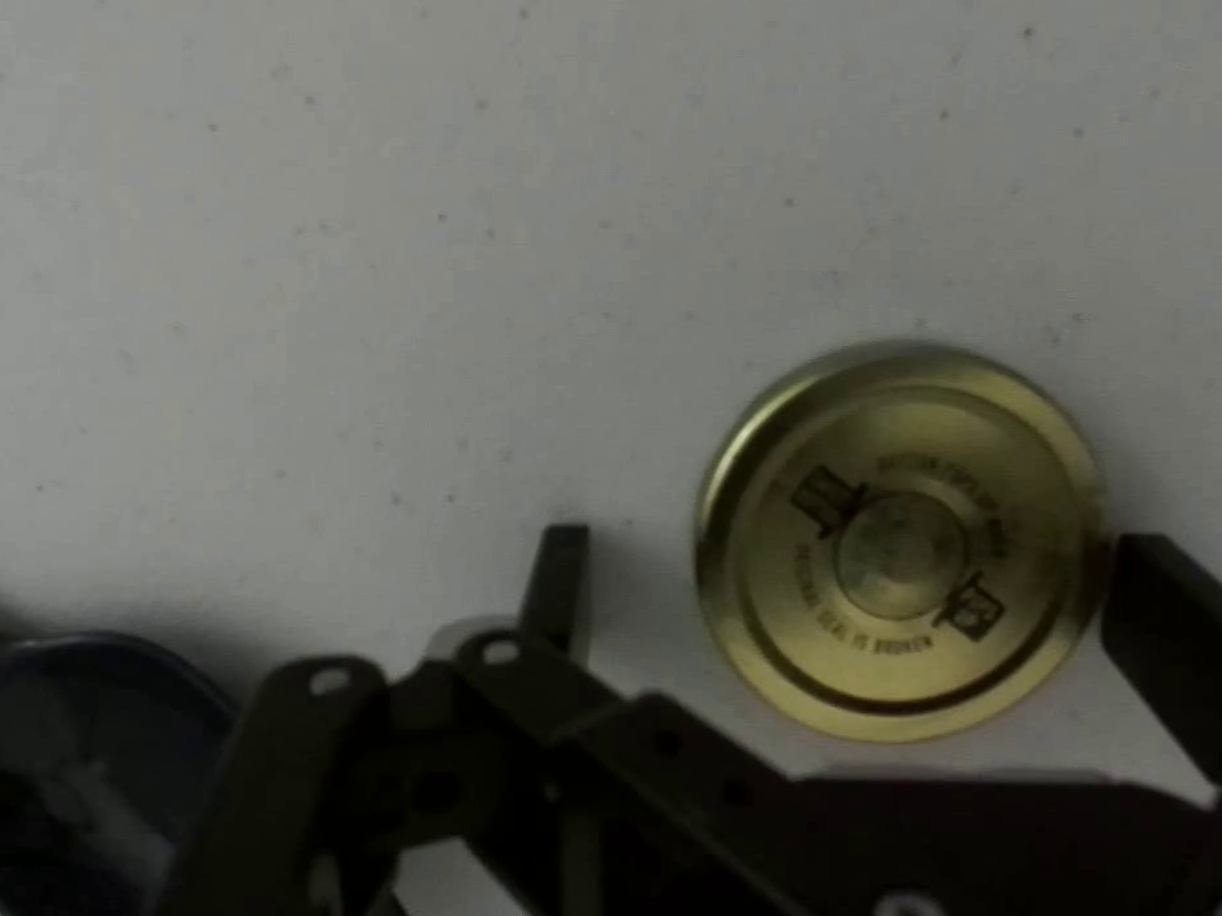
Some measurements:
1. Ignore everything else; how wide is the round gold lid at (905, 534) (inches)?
2.5in
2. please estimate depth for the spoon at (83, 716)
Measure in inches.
5.7in
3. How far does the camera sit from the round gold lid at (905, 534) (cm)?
14.7cm
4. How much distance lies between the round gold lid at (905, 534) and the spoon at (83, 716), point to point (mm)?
128mm
